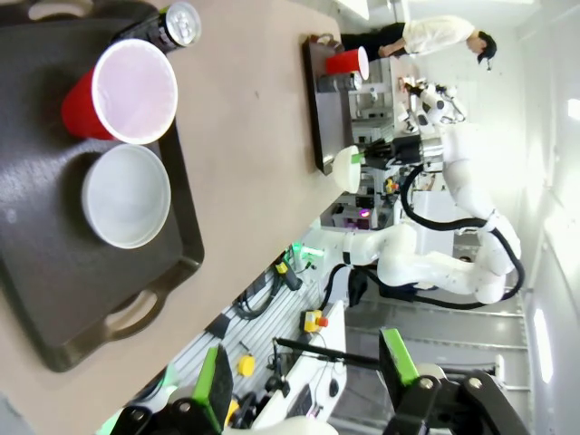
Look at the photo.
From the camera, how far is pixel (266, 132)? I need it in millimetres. Approximately 678 mm
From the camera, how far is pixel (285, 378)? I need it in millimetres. Approximately 1139 mm
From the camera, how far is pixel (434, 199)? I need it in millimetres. Approximately 3154 mm
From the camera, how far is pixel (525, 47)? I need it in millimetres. Approximately 3392 mm
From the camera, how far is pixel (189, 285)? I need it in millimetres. Approximately 521 mm
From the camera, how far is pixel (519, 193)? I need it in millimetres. Approximately 4330 mm
